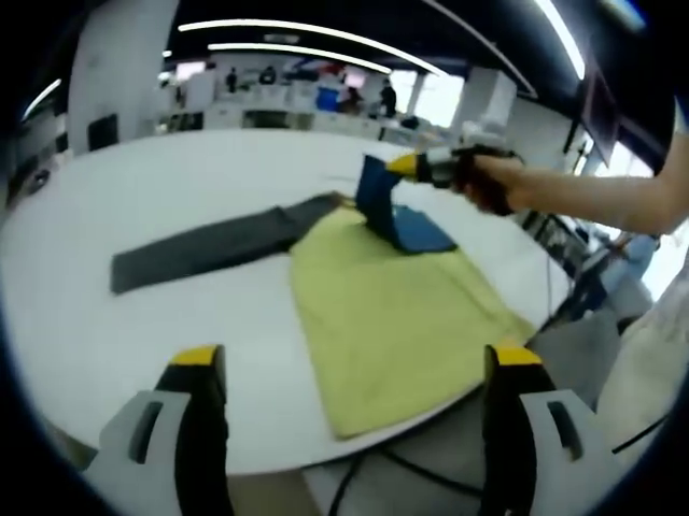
Looking at this photo, what's the depth of the point at 359,423, in cm?
17.0
Looking at this photo, what's the depth of the point at 453,277, in cm?
37.8
Looking at this photo, what's the depth of the point at 365,68, in cm?
568.2
